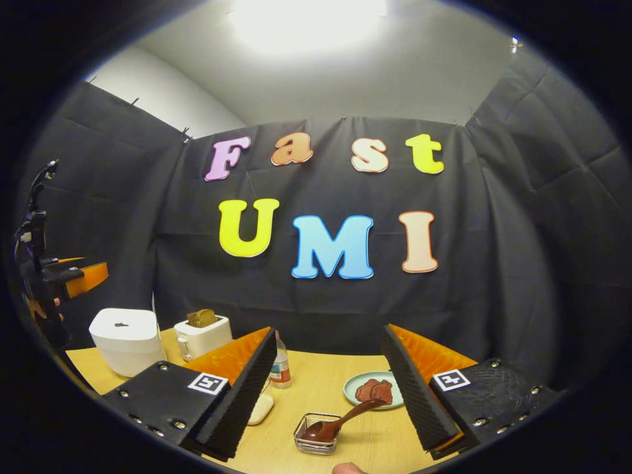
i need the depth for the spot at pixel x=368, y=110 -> 2.128 metres.
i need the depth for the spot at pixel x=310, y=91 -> 1.931 metres.
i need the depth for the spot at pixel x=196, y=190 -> 1.102 metres.
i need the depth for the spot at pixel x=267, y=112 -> 2.351 metres.
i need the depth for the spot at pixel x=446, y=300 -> 0.734 metres.
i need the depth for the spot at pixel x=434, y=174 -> 0.895 metres.
